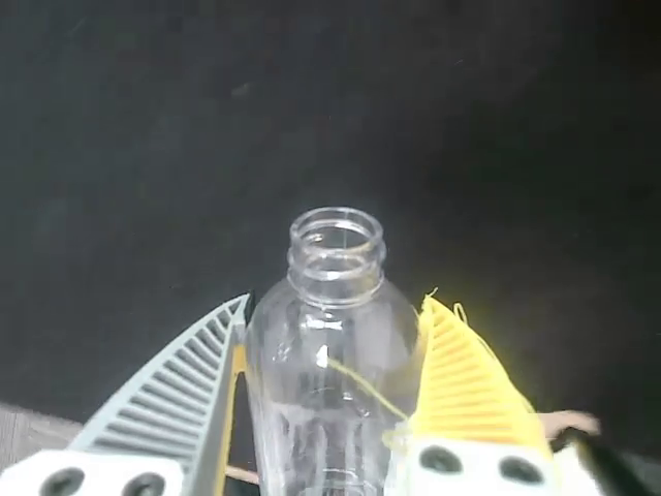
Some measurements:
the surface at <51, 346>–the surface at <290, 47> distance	18.5 centimetres
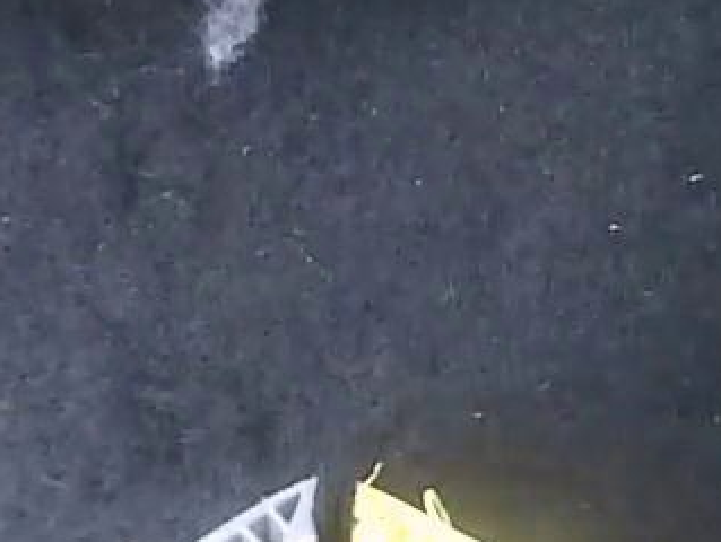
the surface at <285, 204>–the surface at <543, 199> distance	3.8 centimetres
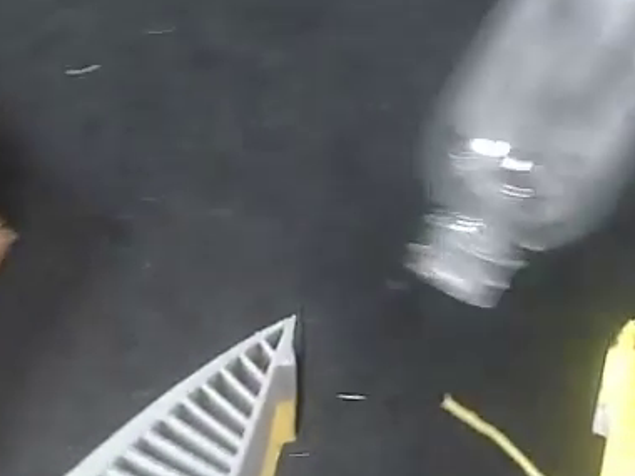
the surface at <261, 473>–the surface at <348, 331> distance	11.7 centimetres
